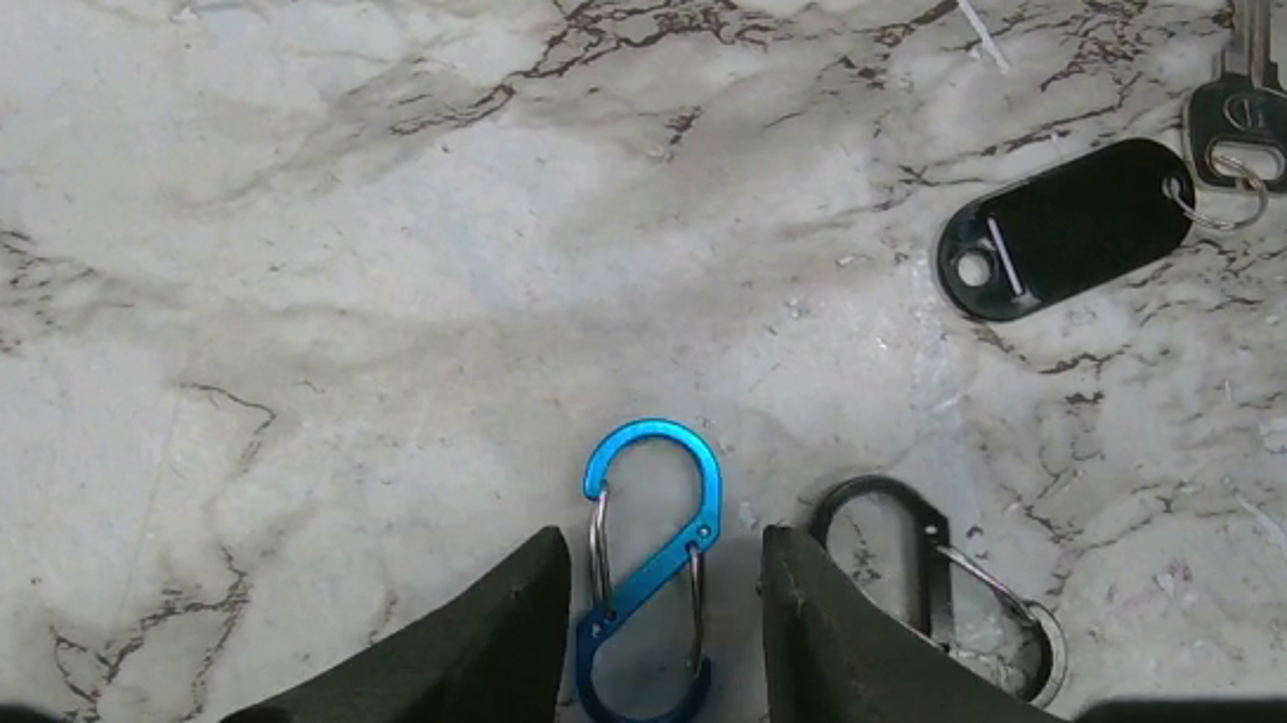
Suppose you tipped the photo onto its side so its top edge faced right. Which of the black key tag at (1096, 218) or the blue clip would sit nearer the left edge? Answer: The blue clip.
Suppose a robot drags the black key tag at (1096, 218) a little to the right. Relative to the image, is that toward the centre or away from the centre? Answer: Away from the centre.
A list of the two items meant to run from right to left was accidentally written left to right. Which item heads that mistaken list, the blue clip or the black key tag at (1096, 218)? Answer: The blue clip.
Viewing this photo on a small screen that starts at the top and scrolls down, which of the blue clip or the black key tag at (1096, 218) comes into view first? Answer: The black key tag.
